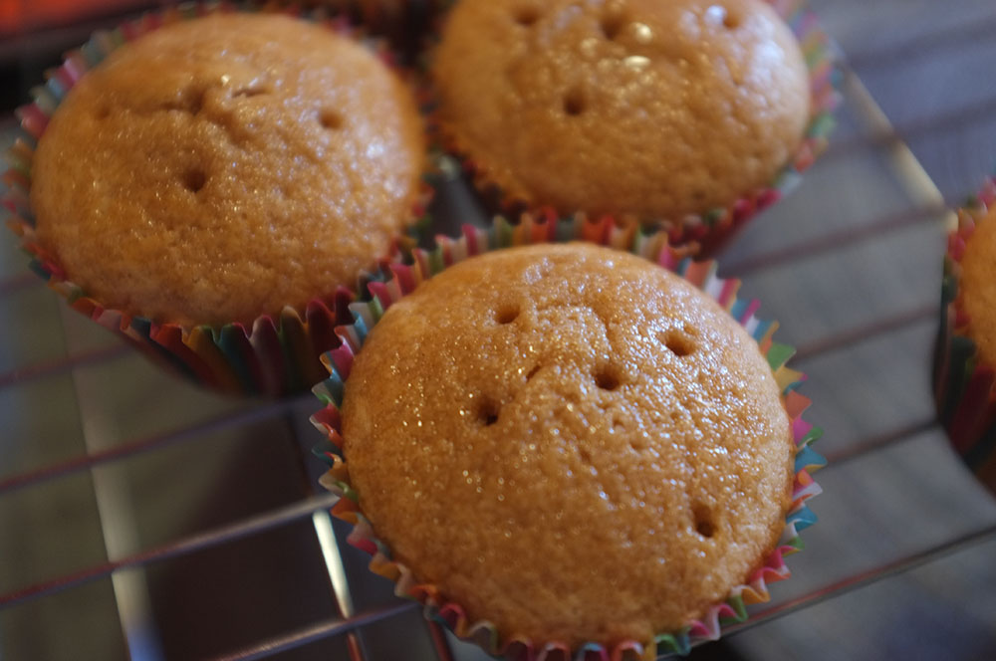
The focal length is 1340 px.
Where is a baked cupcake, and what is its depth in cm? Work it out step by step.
Pixel: (225, 186)
Opposite edges: (31, 246), (419, 126)
Size in pixels = √((419 - 31)² + (246 - 126)²) = 406 px
Real size ≈ 6.6 cm
Distance from the camera = focal length · real size / size in pixels = 1340 · 6.6 / 406 = 21.8 cm
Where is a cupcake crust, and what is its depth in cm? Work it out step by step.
Pixel: (569, 443)
Opposite edges: (350, 375), (784, 511)
Size in pixels = √((784 - 350)² + (511 - 375)²) = 455 px
Real size ≈ 6.4 cm
Distance from the camera = focal length · real size / size in pixels = 1340 · 6.4 / 455 = 18.8 cm
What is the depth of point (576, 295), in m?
0.201
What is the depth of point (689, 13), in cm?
23.5
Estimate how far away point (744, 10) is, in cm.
24.0
